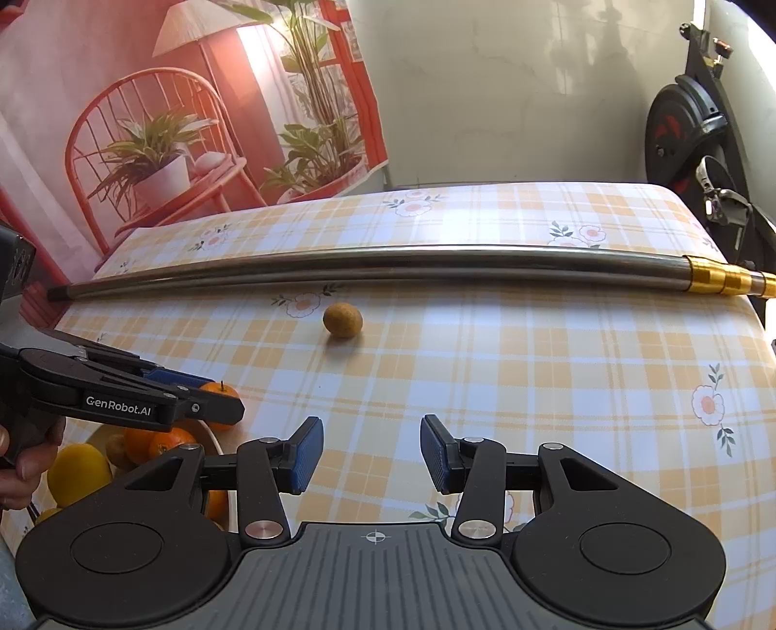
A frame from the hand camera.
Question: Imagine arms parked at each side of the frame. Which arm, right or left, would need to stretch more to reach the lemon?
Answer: right

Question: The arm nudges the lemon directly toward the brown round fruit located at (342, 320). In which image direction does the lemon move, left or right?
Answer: right

